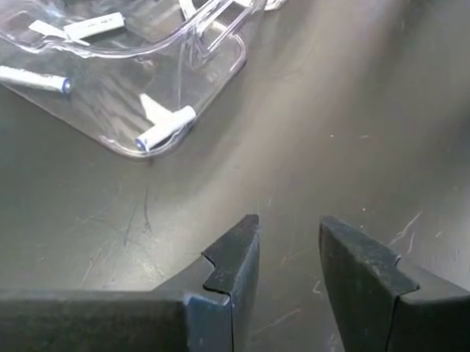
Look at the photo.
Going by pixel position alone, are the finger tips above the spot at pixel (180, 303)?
Yes.
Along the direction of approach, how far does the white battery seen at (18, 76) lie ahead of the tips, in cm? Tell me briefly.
Looks like 12.8cm.
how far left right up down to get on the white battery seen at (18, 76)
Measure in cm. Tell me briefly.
The move is 17.2cm to the left and 4.4cm up.
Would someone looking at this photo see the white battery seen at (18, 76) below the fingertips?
No.
